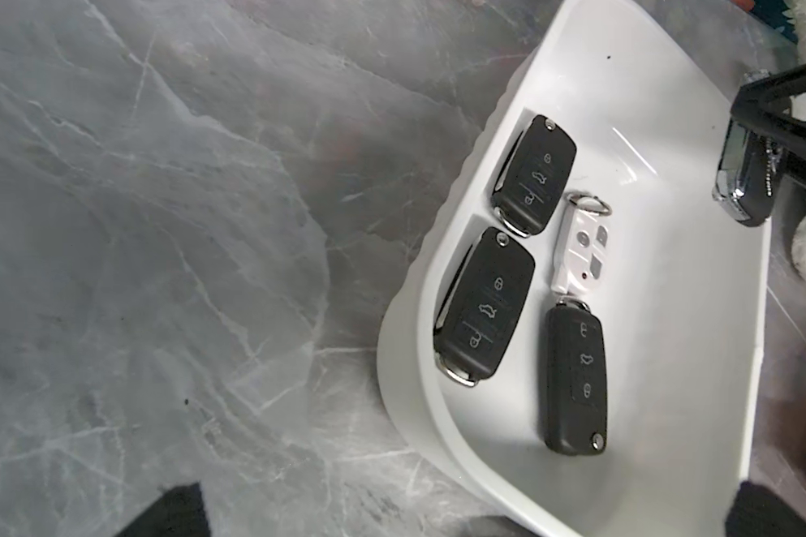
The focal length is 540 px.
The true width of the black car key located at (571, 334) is 3.3 cm.
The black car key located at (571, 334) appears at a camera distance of 26.4 cm.
